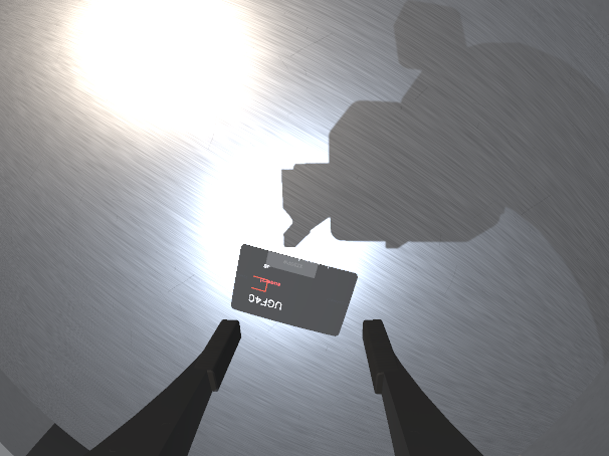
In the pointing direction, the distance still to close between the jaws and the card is 9 cm.
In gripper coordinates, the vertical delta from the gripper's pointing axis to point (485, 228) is 3 cm up.
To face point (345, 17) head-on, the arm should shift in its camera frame up.
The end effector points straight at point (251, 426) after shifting 6 cm to the left and 17 cm down.
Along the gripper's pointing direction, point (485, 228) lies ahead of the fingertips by 8 cm.
